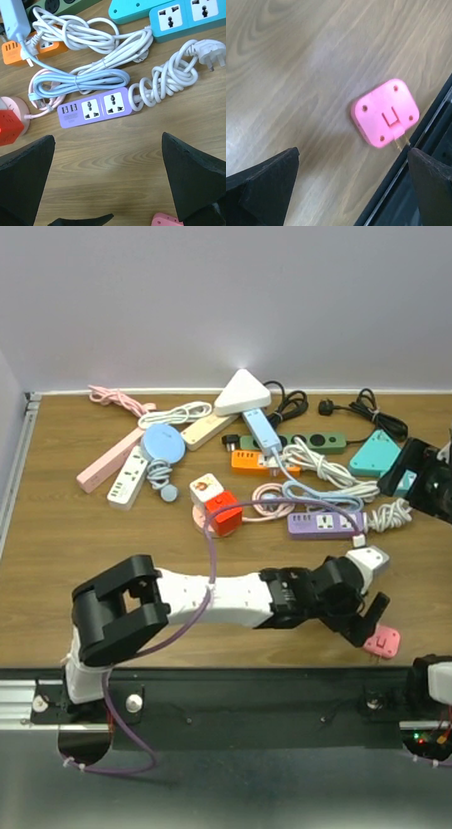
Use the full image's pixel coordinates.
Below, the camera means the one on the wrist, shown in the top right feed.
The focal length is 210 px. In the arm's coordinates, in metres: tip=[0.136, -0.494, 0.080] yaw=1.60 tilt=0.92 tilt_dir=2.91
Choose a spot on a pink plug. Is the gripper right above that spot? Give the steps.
Pink plug: at (385, 112)
Going straight down, the gripper lands at: (334, 144)
Offset right in the picture ≈ 0.049 m
Offset up in the picture ≈ 0.034 m
Picture right, in the arm's axes = (cos(yaw), sin(yaw)) = (cos(1.60), sin(1.60)) = (-0.029, 1.000)
Picture up, in the arm's axes = (-sin(yaw), cos(yaw)) = (-1.000, -0.029)
Move = offset right * picture right + offset up * picture up = 0.049 * (-0.029, 1.000) + 0.034 * (-1.000, -0.029) = (-0.035, 0.048) m
Target = tip + move = (0.136, -0.494) + (-0.035, 0.048) = (0.101, -0.446) m
Length of the move = sqrt((-0.035)^2 + 0.048^2) = 0.059 m
Lined up (within 0.02 m)? 0.059 >= 0.02, so no
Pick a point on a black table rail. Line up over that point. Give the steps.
Black table rail: at (439, 131)
Going straight down, the gripper lands at: (334, 144)
Offset right in the picture ≈ 0.129 m
Offset up in the picture ≈ 0.013 m
Picture right, in the arm's axes = (cos(yaw), sin(yaw)) = (cos(1.60), sin(1.60)) = (-0.029, 1.000)
Picture up, in the arm's axes = (-sin(yaw), cos(yaw)) = (-1.000, -0.029)
Move = offset right * picture right + offset up * picture up = 0.129 * (-0.029, 1.000) + 0.013 * (-1.000, -0.029) = (-0.017, 0.129) m
Target = tip + move = (0.136, -0.494) + (-0.017, 0.129) = (0.119, -0.365) m
Length of the move = sqrt((-0.017)^2 + 0.129^2) = 0.130 m
Lined up before the move (within 0.02 m)? 0.130 >= 0.02, so no
